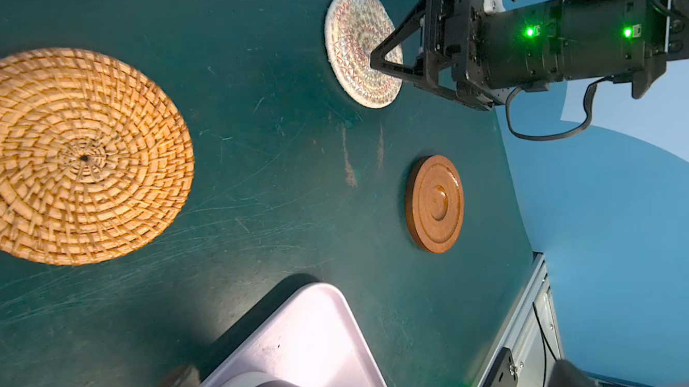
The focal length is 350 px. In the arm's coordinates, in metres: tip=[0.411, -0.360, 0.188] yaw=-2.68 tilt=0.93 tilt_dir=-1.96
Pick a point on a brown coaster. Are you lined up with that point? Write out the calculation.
Brown coaster: at (434, 191)
Spot straight below the gripper: (169, 287)
Gap right in the image ~ 0.274 m
Gap up in the image ~ 0.065 m
Image right, in the arm's axes = (cos(yaw), sin(yaw)) = (cos(-2.68), sin(-2.68)) = (-0.895, -0.445)
Image up, in the arm's axes = (-sin(yaw), cos(yaw)) = (0.445, -0.895)
Move = gap right * image right + gap up * image up = 0.274 * (-0.895, -0.445) + 0.065 * (0.445, -0.895) = (-0.216, -0.180) m
Target = tip + move = (0.411, -0.360) + (-0.216, -0.180) = (0.195, -0.540) m
Length of the move = sqrt((-0.216)**2 + (-0.180)**2) = 0.281 m
Lined up (within 0.02 m)? 0.281 >= 0.02, so no
